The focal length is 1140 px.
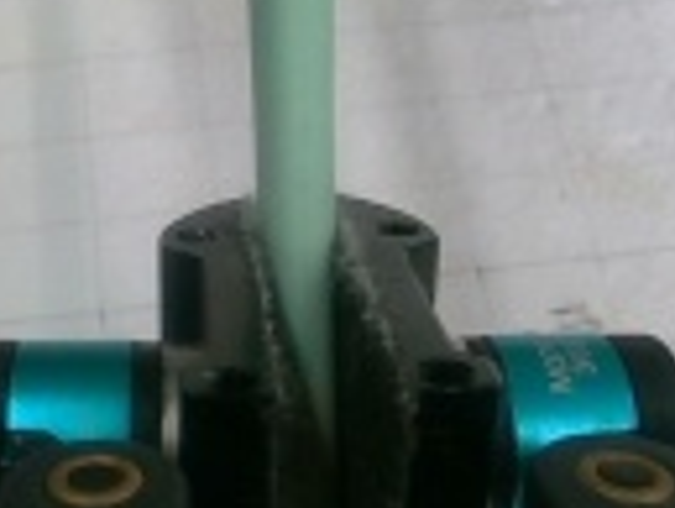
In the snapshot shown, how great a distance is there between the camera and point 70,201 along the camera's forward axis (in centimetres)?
22.3

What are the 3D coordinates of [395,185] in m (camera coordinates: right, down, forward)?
(0.010, -0.014, 0.230)

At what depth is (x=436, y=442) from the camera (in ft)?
0.252

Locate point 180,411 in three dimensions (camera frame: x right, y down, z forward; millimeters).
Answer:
(-11, 11, 78)

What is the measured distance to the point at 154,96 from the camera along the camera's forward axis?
236mm

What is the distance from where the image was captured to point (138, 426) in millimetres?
79

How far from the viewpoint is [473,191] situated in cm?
23.1

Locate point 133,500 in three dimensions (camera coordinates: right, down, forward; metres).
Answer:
(-0.012, 0.015, 0.067)

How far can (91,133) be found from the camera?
23.1cm

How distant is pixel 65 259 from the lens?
217 millimetres

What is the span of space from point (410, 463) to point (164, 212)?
154 mm

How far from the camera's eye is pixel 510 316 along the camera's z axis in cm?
22.0

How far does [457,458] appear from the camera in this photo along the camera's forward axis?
3.04 inches
